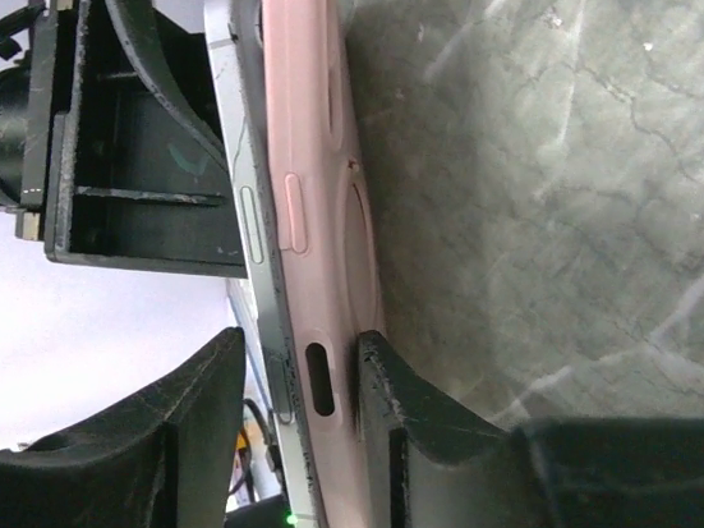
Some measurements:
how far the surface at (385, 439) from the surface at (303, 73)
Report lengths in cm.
I get 7.4 centimeters.

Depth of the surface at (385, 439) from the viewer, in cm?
8.2 centimeters from the camera.

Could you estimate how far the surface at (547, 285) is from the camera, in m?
The surface at (547, 285) sits about 0.116 meters away.

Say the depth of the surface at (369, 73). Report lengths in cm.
The depth is 17.2 centimeters.

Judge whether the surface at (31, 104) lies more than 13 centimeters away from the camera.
yes

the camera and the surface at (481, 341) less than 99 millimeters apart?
no

